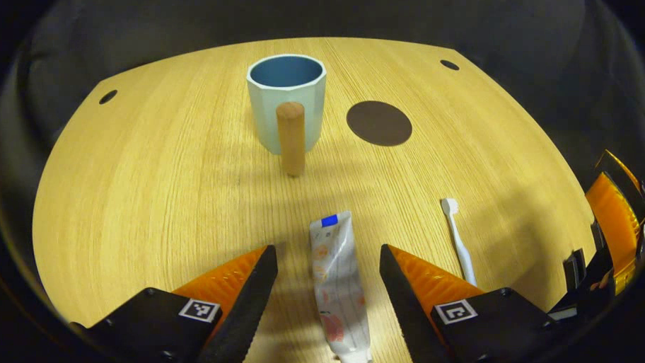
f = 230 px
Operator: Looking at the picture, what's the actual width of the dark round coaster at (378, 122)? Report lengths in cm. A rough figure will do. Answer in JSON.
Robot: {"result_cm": 9}
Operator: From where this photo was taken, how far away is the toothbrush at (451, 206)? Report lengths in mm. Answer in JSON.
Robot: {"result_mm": 208}
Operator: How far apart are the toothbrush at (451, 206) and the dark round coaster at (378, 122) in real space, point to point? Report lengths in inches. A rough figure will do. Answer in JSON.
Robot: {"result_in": 6}
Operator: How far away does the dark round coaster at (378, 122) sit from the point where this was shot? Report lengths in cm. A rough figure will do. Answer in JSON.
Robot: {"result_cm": 29}
